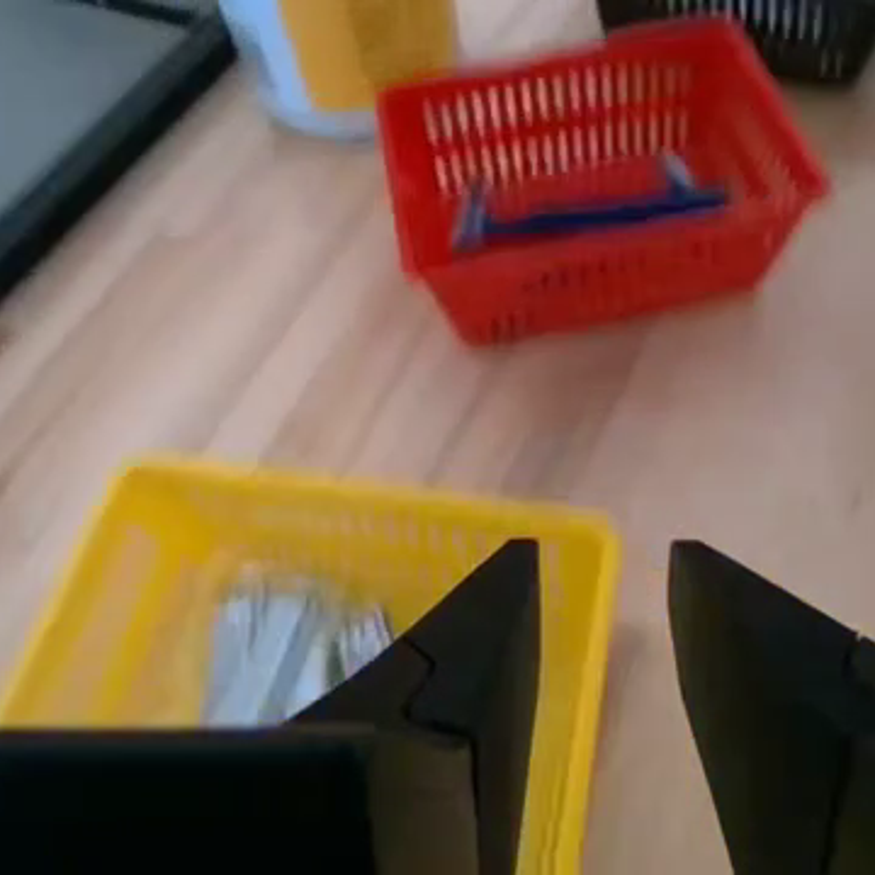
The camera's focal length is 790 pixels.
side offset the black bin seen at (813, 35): Right by 117 mm.
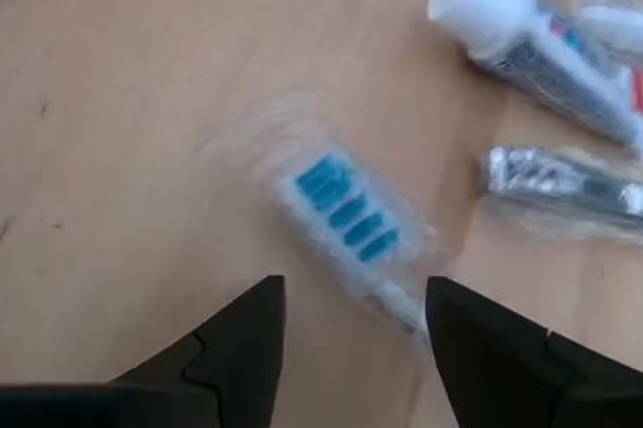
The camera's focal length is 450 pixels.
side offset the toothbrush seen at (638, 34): Right by 112 mm.
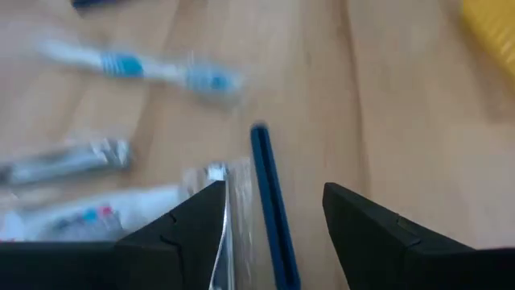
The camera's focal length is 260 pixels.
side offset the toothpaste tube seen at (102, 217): Left by 79 mm.
